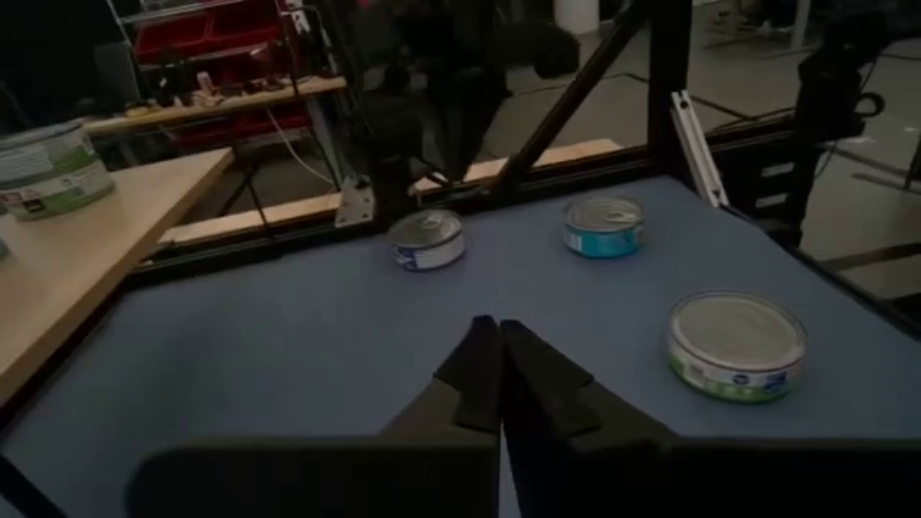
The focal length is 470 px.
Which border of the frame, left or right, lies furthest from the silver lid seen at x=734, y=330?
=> Left
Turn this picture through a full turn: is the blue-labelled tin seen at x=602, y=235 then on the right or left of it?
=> Right
